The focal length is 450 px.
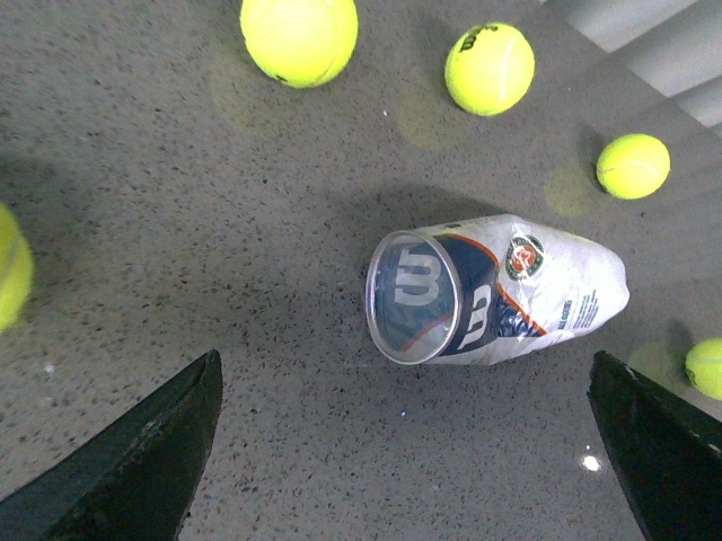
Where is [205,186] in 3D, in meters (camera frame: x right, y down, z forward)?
(-0.083, -0.049, 0.241)

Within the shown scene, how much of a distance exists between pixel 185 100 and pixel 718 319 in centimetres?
70.5

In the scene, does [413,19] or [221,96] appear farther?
[413,19]

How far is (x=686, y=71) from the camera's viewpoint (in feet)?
2.04

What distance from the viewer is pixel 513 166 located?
16.11 inches

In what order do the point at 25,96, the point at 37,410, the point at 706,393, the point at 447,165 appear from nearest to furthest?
1. the point at 37,410
2. the point at 25,96
3. the point at 447,165
4. the point at 706,393

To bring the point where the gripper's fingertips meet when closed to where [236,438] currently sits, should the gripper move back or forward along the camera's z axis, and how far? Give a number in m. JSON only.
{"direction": "forward", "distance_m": 0.120}

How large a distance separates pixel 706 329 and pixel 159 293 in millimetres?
659

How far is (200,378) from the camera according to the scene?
0.09 meters

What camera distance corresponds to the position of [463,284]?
23.4cm

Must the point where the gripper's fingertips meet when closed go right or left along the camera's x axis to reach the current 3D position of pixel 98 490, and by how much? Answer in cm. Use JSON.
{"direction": "left", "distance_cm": 4.5}

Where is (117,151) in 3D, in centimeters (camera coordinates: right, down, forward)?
(-12.0, -6.2, 22.1)

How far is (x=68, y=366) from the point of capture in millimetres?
190

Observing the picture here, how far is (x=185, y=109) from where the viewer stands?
0.24 meters

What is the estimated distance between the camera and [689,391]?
1.696 ft

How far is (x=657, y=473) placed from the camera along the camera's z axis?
81 millimetres

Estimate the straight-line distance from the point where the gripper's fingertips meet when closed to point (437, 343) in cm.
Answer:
14.5

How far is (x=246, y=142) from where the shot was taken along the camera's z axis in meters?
0.26

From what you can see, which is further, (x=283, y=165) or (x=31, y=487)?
(x=283, y=165)

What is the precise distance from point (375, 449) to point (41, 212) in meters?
0.21

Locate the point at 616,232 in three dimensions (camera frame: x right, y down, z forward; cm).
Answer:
(28.4, -4.9, 49.5)

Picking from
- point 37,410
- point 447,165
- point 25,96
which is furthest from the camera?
point 447,165

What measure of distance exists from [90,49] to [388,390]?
0.806ft

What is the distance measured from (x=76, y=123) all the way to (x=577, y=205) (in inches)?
17.07

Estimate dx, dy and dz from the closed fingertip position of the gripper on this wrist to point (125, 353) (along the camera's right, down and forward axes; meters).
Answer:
(-0.115, 0.013, 0.101)

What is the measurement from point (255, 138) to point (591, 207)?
37.1 centimetres

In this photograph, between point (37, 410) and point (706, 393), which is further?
point (706, 393)
